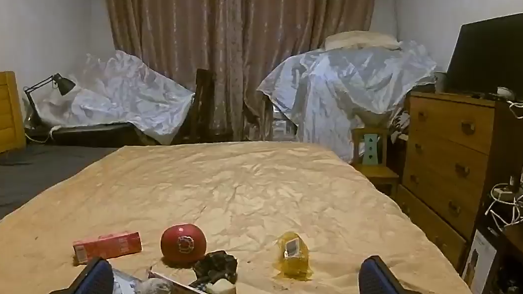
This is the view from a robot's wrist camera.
| red round tin (x, y) | column 184, row 243 |
